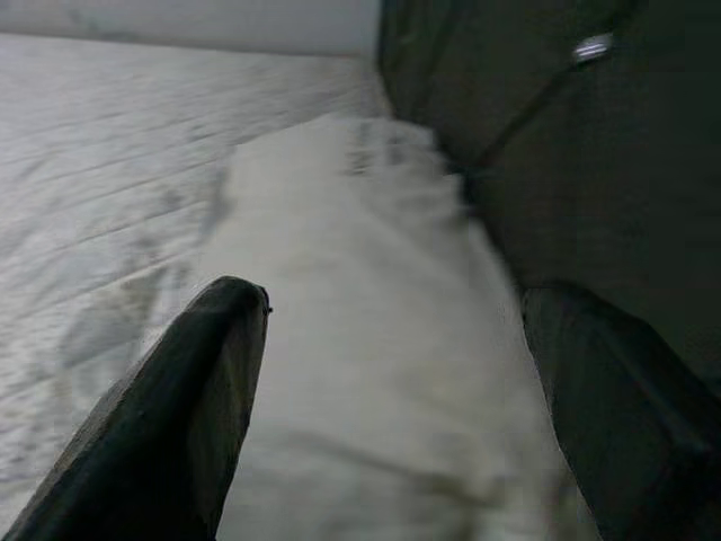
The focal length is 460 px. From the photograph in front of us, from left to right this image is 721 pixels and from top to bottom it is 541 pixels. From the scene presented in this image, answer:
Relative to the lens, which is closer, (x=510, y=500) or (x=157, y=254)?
(x=510, y=500)

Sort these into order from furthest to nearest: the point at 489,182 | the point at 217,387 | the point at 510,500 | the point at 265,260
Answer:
1. the point at 489,182
2. the point at 265,260
3. the point at 510,500
4. the point at 217,387

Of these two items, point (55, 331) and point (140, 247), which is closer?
point (55, 331)

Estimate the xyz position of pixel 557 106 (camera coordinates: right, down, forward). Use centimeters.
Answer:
(15.2, -12.3, 35.3)

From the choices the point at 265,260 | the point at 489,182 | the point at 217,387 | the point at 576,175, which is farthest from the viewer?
the point at 489,182

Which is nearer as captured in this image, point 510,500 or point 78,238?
point 510,500

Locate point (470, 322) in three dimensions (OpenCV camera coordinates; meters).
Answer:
(0.081, 0.042, 0.339)

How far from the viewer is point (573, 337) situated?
3.28 inches

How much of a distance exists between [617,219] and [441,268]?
5.36 inches

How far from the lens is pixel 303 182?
0.474 metres

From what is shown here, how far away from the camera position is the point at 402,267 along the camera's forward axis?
0.374m

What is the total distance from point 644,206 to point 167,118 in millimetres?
936

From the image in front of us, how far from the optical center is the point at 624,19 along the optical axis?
0.932ft

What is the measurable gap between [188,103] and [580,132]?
92.2 cm

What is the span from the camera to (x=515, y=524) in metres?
0.270

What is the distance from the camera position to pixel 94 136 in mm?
872

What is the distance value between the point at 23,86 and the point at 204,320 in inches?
49.46

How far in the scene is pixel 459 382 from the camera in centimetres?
30.2

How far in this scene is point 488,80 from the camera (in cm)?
49.0

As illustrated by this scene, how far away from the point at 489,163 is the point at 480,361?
0.246m

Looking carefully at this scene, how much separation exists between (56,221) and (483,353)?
645mm

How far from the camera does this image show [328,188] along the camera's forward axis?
1.502ft

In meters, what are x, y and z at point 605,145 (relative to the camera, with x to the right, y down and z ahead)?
(0.159, -0.078, 0.296)
